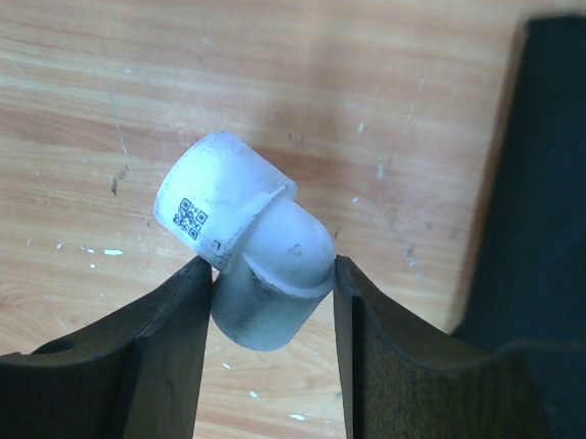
Q: Of the surface at (174, 382) and the surface at (214, 40), which one is farther from the camera?
A: the surface at (174, 382) B: the surface at (214, 40)
A: B
Q: Give me the depth of the surface at (277, 244).
A: 7in B: 5in
A: B
Q: How far is the surface at (430, 288) from where the picture was taken?
A: 15in B: 8in C: 27in
A: B
Q: I want to know how far the surface at (223, 159) is from the camera.
A: 19in B: 10in C: 5in
A: C
